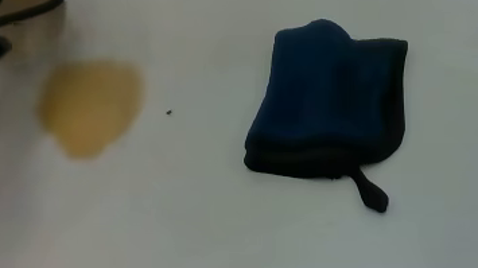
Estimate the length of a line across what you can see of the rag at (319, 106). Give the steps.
Actual span ≈ 10.2 cm
Opposite edges: (265, 92), (404, 130)
Apparent span = √((404 - 265)² + (130 - 92)²) = 144 px
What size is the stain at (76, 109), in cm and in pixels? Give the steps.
Actual span ≈ 7.4 cm
Opposite edges: (39, 109), (139, 109)
Apparent span = 139 - 39 = 100 px
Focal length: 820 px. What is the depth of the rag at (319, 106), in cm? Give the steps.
Depth = focal length · actual span / apparent span = 820 · 10.2 / 144 = 58.1 cm
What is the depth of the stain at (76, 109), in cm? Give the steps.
Depth = focal length · actual span / apparent span = 820 · 7.4 / 100 = 60.7 cm
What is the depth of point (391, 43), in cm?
60.0
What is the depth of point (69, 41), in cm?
64.2
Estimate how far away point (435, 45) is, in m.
0.607
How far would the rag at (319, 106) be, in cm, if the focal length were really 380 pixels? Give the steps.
Depth = focal length · actual span / apparent span = 380 · 10.2 / 144 = 26.9 cm
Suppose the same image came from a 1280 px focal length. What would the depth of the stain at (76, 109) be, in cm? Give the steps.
Depth = focal length · actual span / apparent span = 1280 · 7.4 / 100 = 94.7 cm
